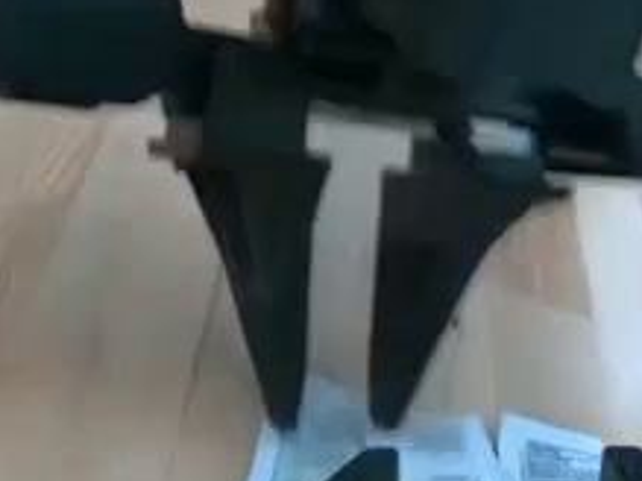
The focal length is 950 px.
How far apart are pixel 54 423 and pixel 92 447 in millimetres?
10

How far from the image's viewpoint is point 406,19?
7.34 inches

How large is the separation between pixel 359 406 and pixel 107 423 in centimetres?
6.9

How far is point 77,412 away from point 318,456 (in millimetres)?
61

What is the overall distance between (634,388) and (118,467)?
0.580 feet

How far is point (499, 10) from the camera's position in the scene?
17.6cm

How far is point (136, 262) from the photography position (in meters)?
0.274

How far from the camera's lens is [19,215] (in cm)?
27.2

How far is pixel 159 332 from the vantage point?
257mm

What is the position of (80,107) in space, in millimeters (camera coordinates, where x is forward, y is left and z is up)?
(203, 48, 27)

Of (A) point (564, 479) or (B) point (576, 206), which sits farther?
(B) point (576, 206)

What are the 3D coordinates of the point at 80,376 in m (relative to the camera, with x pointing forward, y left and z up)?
(0.238, 0.058, -0.034)

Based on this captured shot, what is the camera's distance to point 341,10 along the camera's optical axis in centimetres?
21.7

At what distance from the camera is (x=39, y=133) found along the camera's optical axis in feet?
0.983

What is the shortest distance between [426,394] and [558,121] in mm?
86

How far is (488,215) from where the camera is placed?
24.2cm

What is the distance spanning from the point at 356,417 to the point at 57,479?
0.081 metres

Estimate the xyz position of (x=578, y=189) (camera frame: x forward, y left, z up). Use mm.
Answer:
(392, -108, 21)

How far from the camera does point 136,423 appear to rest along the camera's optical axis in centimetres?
23.4
